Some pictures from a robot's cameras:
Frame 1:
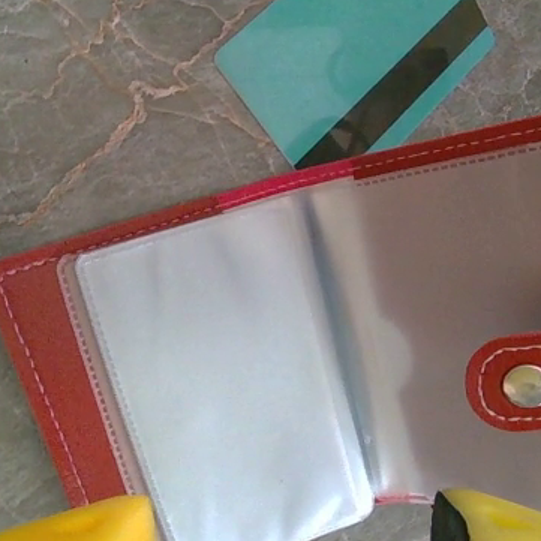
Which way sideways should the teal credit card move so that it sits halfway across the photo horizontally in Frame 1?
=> Left
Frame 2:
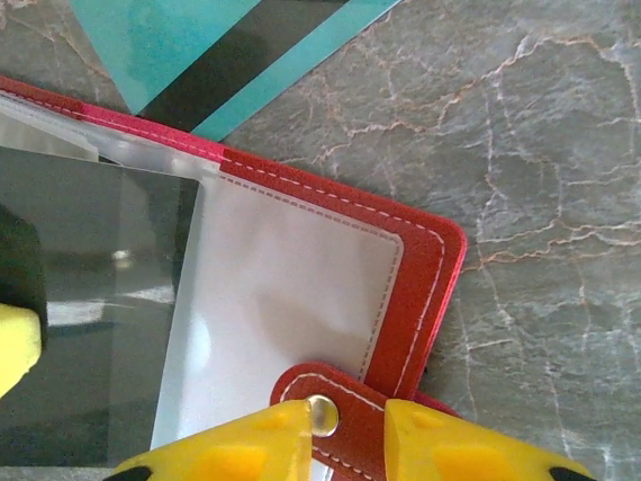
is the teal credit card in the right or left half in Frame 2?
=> Left
